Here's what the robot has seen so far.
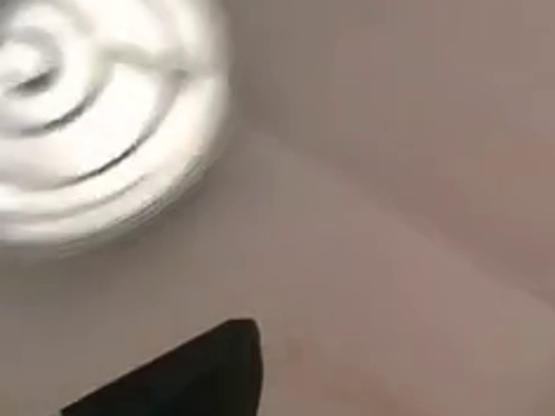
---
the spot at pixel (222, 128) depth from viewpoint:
22 centimetres
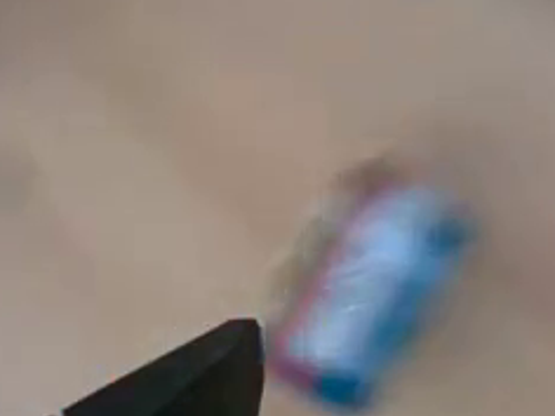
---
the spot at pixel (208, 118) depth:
33 centimetres
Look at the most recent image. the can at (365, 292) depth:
23 centimetres
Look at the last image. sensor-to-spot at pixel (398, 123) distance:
31 centimetres
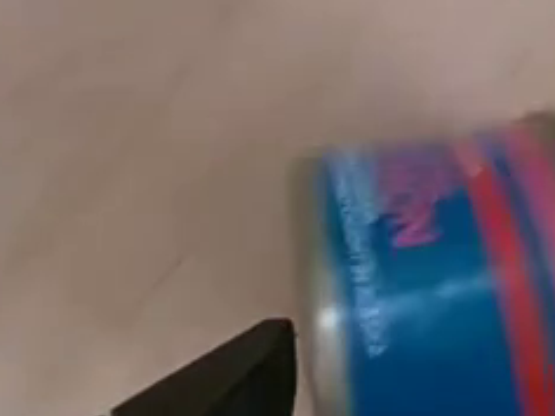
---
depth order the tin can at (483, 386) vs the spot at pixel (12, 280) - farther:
The spot at pixel (12, 280)
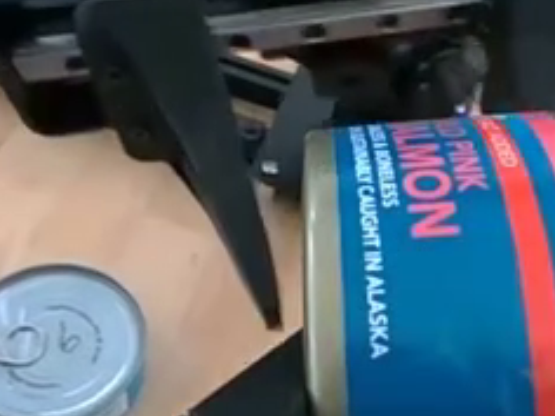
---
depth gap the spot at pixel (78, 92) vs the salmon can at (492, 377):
12 centimetres
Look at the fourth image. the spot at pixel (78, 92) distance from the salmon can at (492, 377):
15 centimetres
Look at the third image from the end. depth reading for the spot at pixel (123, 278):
34 centimetres
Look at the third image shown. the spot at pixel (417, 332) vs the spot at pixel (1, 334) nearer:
The spot at pixel (417, 332)
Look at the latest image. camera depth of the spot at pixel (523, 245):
8 centimetres
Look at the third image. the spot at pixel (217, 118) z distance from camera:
16 centimetres
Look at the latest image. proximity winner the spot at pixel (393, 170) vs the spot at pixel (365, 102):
The spot at pixel (393, 170)
